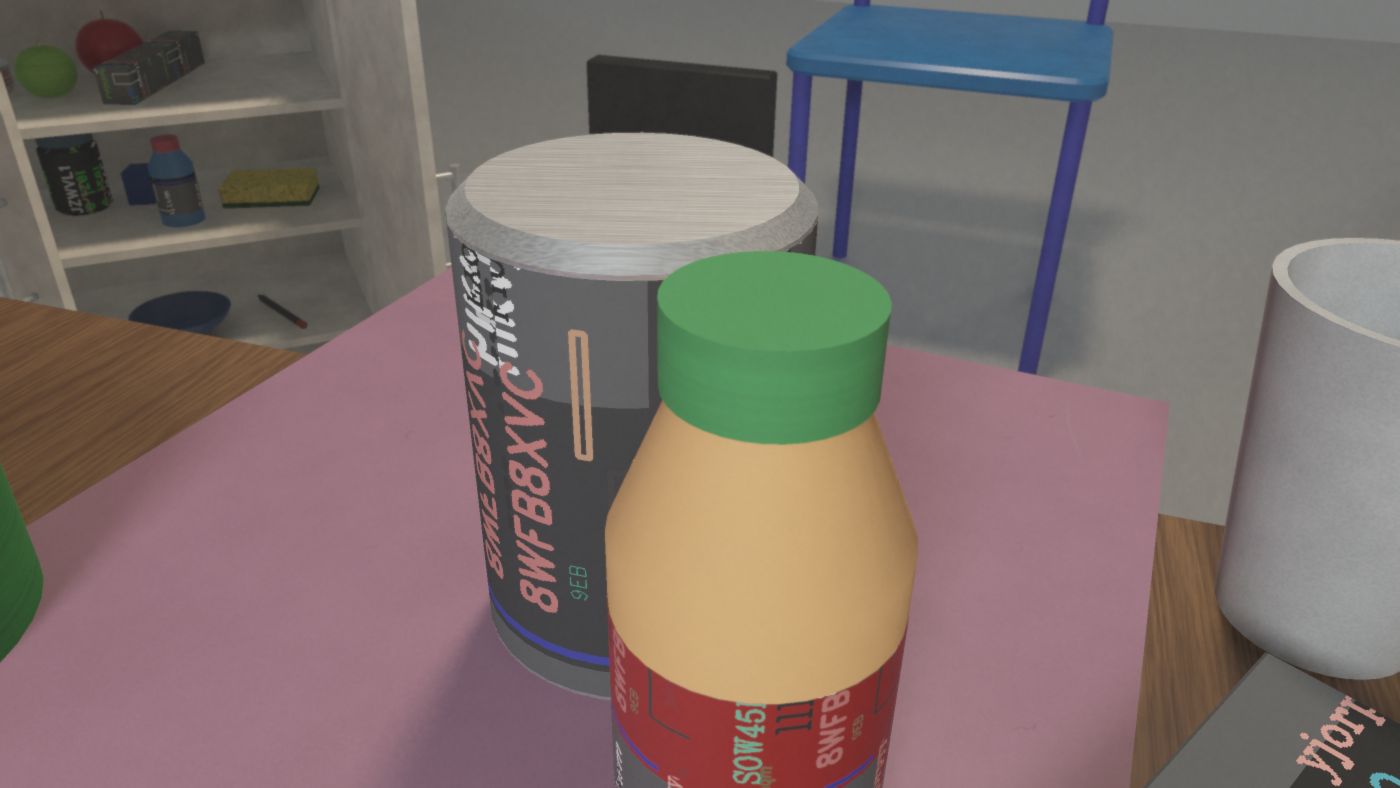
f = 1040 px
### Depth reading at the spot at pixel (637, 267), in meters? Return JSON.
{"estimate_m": 0.178}

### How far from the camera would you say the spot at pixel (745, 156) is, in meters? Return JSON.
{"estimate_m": 0.222}

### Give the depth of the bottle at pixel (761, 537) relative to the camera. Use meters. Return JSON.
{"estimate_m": 0.131}

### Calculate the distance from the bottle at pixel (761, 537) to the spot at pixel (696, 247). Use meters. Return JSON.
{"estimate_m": 0.066}

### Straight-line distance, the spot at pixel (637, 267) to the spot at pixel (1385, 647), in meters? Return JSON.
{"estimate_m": 0.194}

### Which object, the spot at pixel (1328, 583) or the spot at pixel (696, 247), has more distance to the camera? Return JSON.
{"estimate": "spot at pixel (1328, 583)"}

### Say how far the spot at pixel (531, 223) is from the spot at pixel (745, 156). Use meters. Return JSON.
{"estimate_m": 0.057}

